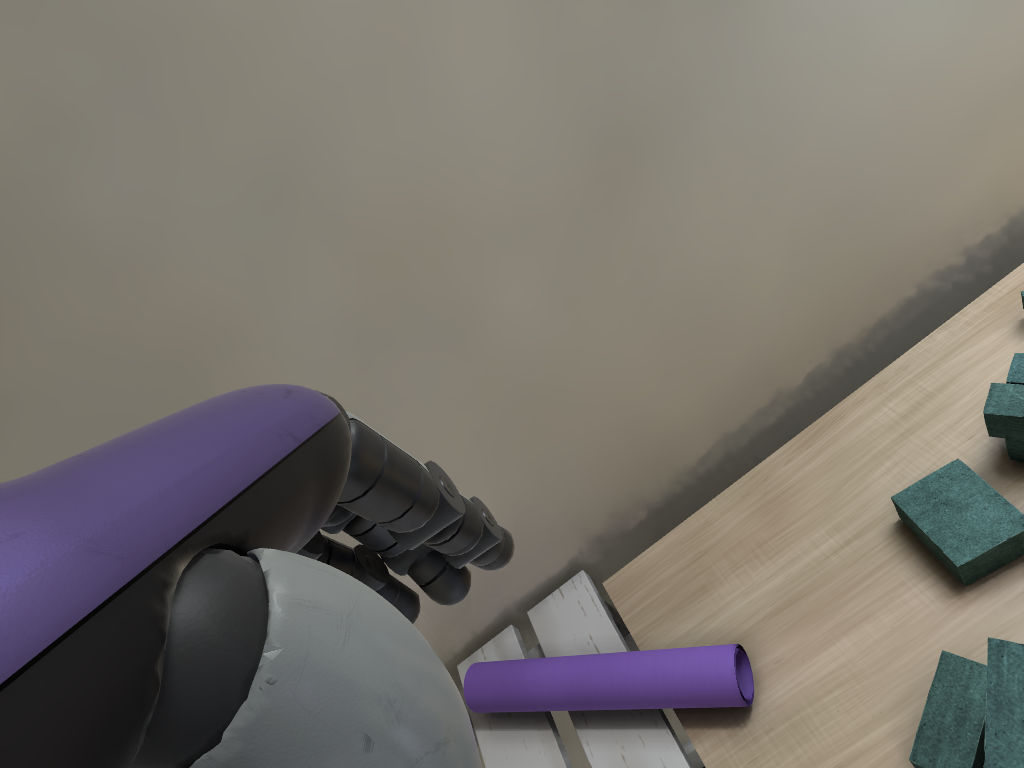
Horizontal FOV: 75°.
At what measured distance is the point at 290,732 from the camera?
0.368 feet

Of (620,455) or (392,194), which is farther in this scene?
(620,455)

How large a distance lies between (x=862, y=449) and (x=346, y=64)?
72.3 cm

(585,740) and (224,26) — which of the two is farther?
(585,740)

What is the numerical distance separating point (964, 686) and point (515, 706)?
48.5 centimetres

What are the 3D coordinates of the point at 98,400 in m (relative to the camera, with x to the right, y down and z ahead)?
(-0.399, 0.016, 0.639)

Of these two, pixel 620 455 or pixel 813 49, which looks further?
pixel 620 455

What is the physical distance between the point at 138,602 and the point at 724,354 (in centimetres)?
82.7

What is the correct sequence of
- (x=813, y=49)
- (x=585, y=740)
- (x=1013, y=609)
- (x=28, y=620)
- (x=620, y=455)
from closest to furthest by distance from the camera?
1. (x=28, y=620)
2. (x=1013, y=609)
3. (x=813, y=49)
4. (x=585, y=740)
5. (x=620, y=455)

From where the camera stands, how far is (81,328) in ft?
1.98

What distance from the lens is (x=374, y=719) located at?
12.0 cm

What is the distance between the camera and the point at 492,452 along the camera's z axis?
0.82m

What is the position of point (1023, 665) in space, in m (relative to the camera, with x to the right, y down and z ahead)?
(0.338, 0.186, 0.438)

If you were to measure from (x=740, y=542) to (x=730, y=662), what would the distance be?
182 mm

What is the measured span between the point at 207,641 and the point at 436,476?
16.9 cm

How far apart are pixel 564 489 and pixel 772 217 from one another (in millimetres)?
425

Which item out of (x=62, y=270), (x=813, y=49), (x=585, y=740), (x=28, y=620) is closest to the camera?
(x=28, y=620)

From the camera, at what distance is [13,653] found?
8.3 cm

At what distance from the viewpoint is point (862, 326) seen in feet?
2.98

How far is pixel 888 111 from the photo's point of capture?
0.75 m

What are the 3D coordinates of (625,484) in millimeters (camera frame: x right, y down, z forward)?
(158, 140, 920)

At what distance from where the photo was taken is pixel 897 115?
75.6 cm

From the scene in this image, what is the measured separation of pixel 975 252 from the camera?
904mm
